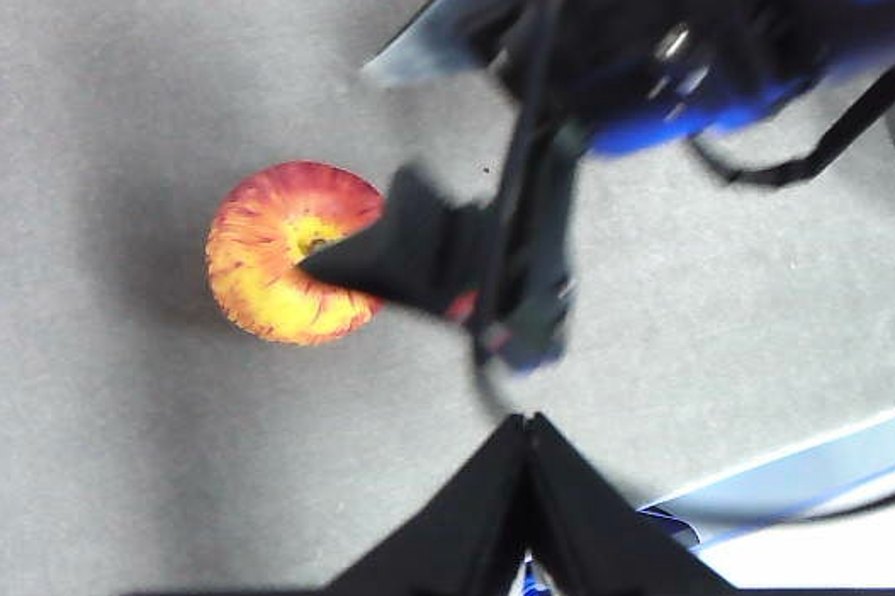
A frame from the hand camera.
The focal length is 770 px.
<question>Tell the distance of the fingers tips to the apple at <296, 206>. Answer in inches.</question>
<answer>7.9in</answer>
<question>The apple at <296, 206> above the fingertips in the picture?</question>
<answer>yes</answer>
